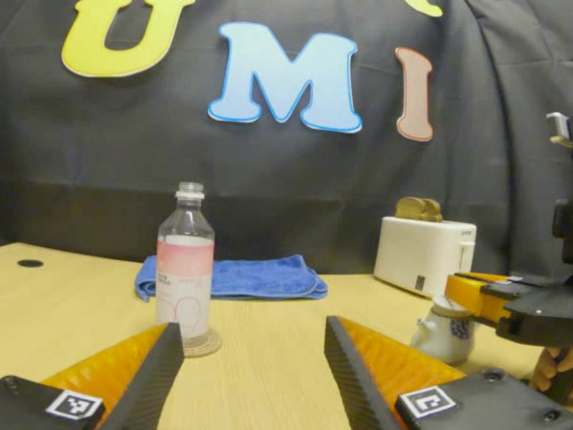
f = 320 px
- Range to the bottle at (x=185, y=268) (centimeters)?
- I'd estimate 30.5 centimeters.
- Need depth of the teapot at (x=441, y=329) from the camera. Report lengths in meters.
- It's 0.298 meters away.
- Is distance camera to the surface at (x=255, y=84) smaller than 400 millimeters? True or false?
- False.
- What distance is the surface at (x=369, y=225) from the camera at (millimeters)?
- 779 millimeters from the camera.
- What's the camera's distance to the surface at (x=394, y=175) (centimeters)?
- Looks like 78.1 centimeters.
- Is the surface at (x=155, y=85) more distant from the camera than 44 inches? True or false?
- False.
